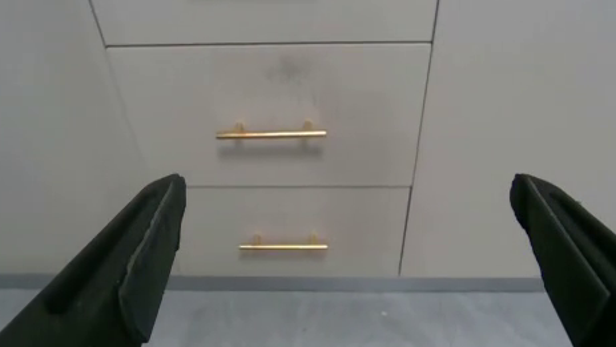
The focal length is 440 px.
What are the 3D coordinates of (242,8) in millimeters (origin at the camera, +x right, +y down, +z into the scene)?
(-73, -186, 502)

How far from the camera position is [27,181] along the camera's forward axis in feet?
2.235

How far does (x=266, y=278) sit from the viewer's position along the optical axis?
809 mm

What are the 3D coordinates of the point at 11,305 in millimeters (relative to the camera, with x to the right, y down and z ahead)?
(-562, 250, 819)

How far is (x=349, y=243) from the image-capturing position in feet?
2.466

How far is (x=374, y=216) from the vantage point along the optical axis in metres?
0.702

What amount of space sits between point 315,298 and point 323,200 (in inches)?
8.89

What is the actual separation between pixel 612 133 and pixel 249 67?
0.501 metres

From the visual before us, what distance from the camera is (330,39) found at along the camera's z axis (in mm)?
520

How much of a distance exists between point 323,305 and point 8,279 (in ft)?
2.042

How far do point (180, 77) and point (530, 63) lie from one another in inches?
17.05

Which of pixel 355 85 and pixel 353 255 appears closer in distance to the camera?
pixel 355 85

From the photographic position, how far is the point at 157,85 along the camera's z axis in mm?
567

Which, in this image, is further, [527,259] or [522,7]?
[527,259]

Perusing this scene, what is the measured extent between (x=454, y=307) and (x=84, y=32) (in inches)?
28.09

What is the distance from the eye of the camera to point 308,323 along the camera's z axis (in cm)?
76.7

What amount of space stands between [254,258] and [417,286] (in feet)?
1.016

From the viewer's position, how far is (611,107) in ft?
1.847

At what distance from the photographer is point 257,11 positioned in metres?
0.503

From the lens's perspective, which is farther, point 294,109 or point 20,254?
point 20,254

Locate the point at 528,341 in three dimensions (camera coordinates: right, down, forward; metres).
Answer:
(0.379, 0.288, 0.719)
